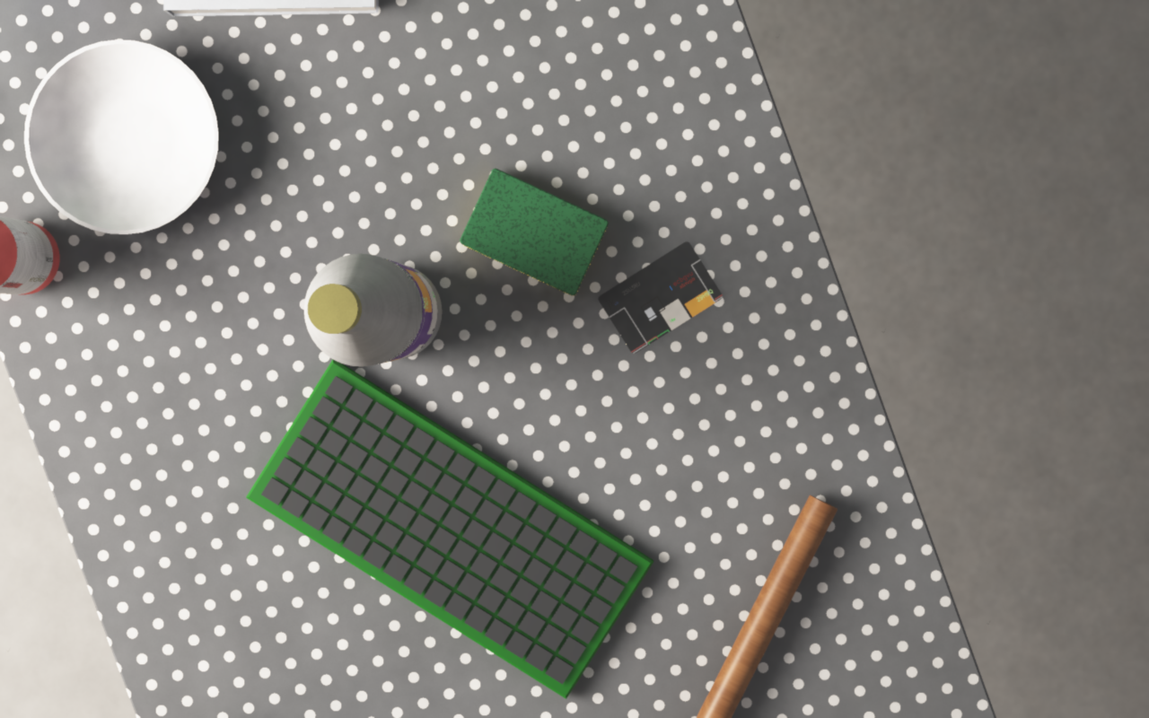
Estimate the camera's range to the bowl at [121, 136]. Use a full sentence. Measured from the camera, the bowl at [121, 136] is 116.8 cm away.
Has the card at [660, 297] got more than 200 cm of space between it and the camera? no
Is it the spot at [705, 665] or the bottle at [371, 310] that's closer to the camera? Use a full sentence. Checking the spot at [705, 665] against the bottle at [371, 310], the one with less depth is the bottle at [371, 310].
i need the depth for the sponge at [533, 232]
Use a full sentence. Relative to the camera, the sponge at [533, 232] sits at a depth of 114.9 cm.
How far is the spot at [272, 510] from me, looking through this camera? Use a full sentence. Judging by eye, the spot at [272, 510] is 116.6 cm from the camera.
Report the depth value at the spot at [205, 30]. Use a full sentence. The distance from the camera to the spot at [205, 30] comes out to 117.0 cm.
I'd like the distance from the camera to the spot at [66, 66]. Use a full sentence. The distance from the camera to the spot at [66, 66] is 113.7 cm.
